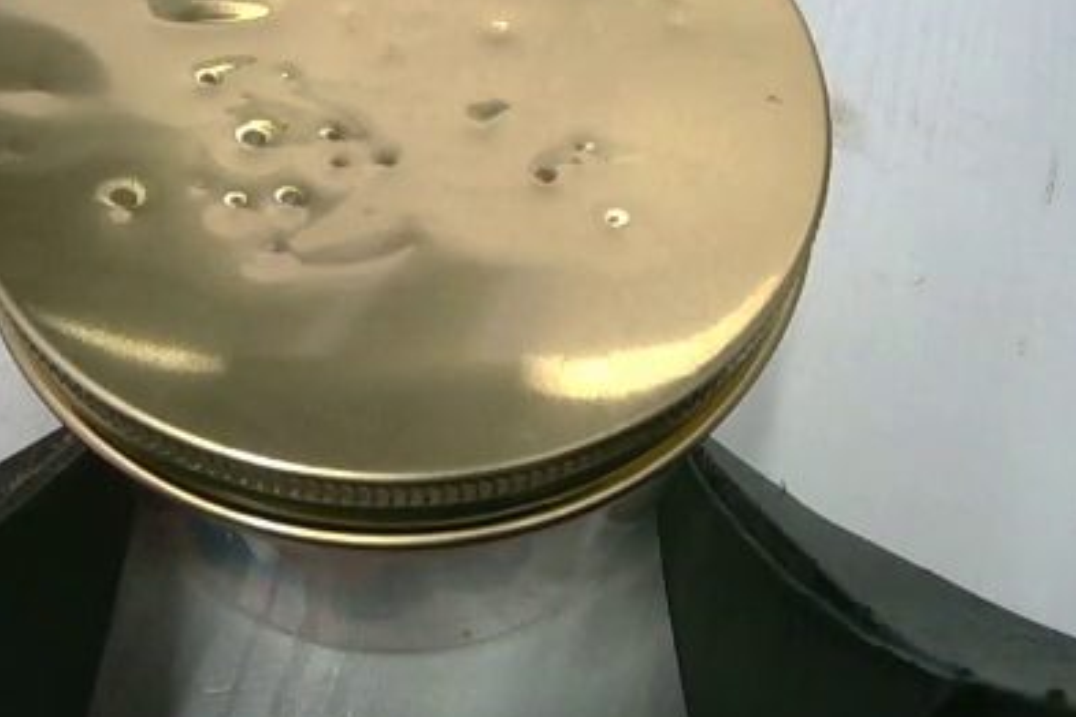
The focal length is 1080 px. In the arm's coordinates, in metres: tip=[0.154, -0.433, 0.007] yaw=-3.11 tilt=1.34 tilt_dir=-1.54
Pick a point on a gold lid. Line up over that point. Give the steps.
Gold lid: at (392, 127)
Where the gripper would land: (391, 453)
Gap right in the picture ≈ 0.001 m
Gap up in the picture ≈ 0.008 m
Picture right, in the arm's axes = (cos(yaw), sin(yaw)) = (cos(-3.11), sin(-3.11)) = (-1.000, -0.032)
Picture up, in the arm's axes = (-sin(yaw), cos(yaw)) = (0.032, -1.000)
Move = gap right × picture right + gap up × picture up = 0.001 × (-1.000, -0.032) + 0.008 × (0.032, -1.000) = (-0.001, -0.008) m
New position = tip + move = (0.154, -0.433) + (-0.001, -0.008) = (0.153, -0.441) m
Length of the move = √((-0.001)² + (-0.008)²) = 0.008 m
Lined up already (within 0.02 m)? 0.008 < 0.02, so yes
